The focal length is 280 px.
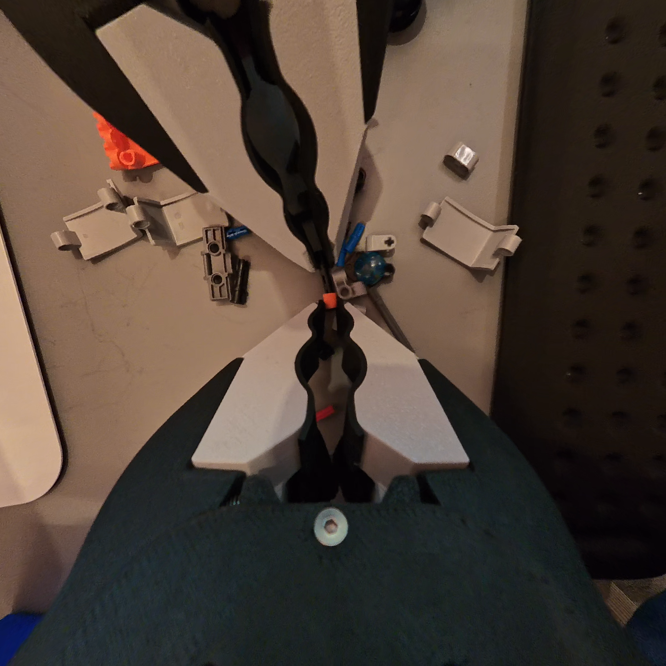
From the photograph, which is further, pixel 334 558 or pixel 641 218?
pixel 641 218

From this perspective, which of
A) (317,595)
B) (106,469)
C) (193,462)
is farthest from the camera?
(106,469)

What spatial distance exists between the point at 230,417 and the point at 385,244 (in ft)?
0.375

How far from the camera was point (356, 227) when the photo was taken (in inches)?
5.74

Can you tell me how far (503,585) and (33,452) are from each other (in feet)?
0.754

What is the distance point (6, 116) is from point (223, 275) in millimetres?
141

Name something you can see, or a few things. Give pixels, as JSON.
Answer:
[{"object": "orange collar", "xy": [329, 300]}]

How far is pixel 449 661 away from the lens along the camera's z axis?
0.036 m

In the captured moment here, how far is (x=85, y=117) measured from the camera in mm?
146

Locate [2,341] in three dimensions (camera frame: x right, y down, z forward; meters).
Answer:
(-0.181, 0.005, 0.153)

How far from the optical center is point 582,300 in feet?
0.434

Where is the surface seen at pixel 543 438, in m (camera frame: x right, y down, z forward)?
(0.106, 0.053, 0.140)

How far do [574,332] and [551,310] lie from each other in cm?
1.5

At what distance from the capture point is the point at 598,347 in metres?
0.134

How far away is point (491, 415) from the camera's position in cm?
15.7

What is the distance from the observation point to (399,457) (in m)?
0.064

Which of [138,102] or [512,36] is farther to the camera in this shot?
[512,36]

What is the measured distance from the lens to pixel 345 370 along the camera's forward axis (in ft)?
0.365
